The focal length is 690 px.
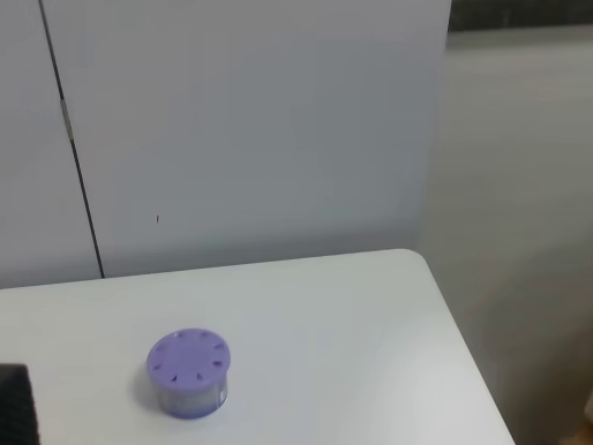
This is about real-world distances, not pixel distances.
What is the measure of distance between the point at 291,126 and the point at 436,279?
15.70 inches

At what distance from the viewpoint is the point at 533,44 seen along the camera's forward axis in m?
0.821

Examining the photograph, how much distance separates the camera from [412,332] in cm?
75.9

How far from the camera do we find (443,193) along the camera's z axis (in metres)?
0.941

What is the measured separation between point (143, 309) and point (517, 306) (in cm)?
63.9

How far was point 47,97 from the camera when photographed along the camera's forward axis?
698mm

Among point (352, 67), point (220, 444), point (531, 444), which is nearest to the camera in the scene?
point (220, 444)

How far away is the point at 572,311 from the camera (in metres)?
1.173

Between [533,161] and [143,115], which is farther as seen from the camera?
[533,161]

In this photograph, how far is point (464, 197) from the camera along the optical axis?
3.129ft

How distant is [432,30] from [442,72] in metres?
0.054

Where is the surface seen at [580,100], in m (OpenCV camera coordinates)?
(0.363, -0.155, 0.889)

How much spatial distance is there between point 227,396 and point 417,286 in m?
0.269

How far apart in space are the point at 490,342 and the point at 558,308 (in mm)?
126

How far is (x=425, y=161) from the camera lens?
0.840m

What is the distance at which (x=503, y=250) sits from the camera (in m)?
1.041

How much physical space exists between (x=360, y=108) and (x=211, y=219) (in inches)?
8.55

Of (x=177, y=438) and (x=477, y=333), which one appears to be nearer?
(x=177, y=438)

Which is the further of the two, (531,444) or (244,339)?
(531,444)

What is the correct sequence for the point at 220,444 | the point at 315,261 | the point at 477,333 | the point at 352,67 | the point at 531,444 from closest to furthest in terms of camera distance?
the point at 220,444 → the point at 352,67 → the point at 315,261 → the point at 477,333 → the point at 531,444

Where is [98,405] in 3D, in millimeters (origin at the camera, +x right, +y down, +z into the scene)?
(-190, 176, 675)

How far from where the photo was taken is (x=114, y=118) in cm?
72.8

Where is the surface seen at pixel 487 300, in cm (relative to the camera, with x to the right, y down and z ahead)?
(30.6, 12.5, 110.8)
